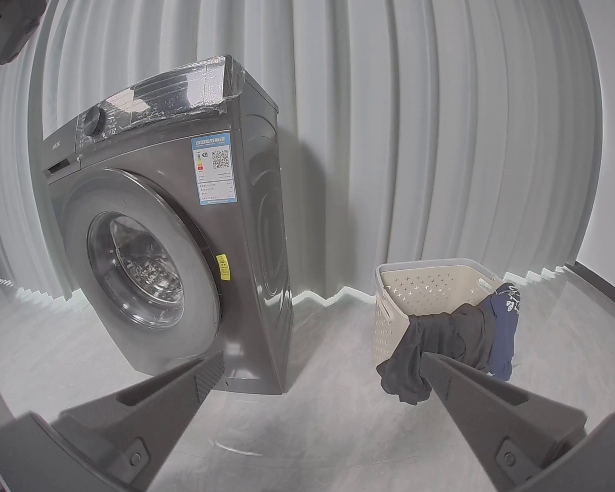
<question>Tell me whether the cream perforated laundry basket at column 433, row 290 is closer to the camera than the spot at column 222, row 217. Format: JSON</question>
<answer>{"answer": false}</answer>
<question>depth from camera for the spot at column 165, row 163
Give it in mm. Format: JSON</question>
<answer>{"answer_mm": 311}</answer>
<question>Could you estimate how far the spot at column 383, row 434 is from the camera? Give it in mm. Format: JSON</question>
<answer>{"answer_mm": 446}</answer>
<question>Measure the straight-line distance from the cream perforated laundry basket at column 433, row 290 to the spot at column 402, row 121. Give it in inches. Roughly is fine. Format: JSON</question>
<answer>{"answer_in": 27}</answer>
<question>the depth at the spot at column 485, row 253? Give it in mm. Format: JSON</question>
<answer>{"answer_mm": 1004}</answer>
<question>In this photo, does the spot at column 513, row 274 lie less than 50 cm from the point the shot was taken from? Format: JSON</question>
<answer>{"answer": false}</answer>
